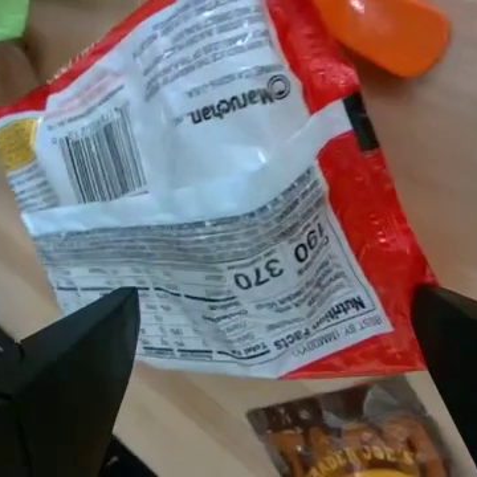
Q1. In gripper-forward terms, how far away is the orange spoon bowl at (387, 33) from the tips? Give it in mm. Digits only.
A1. 18

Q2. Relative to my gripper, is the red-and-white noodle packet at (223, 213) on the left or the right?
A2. left

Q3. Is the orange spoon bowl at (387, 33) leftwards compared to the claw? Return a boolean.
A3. false

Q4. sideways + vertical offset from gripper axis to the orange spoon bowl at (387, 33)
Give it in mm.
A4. 24 right; 65 up

